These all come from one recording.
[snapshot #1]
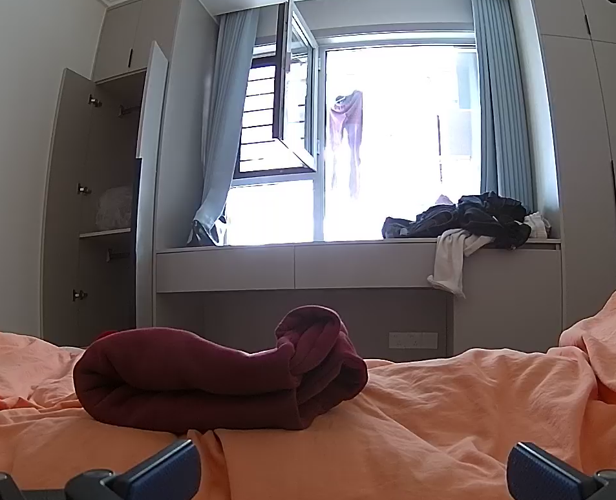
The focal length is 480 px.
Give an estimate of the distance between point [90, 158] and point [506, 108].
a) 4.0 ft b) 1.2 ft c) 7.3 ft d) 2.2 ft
c
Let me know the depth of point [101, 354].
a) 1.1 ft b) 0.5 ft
a
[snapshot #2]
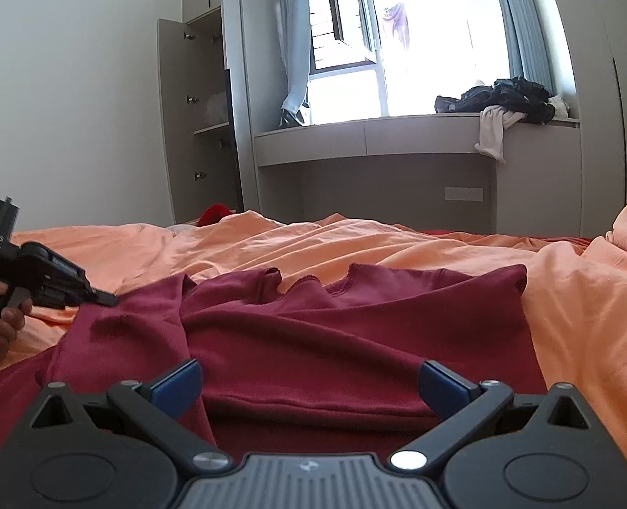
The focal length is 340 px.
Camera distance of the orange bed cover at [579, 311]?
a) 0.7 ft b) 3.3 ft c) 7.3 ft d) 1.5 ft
a
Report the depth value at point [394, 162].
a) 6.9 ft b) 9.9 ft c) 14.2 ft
a
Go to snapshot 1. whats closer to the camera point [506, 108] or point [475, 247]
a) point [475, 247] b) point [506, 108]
a
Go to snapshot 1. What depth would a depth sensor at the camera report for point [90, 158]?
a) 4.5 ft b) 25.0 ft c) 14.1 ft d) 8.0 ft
d
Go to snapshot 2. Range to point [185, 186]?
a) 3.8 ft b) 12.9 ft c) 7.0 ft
c
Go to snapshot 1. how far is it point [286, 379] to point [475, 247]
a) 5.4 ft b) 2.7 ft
a
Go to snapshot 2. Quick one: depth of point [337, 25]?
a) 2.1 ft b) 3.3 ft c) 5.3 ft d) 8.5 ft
c
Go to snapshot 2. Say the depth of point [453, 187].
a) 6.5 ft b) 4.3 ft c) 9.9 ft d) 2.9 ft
a
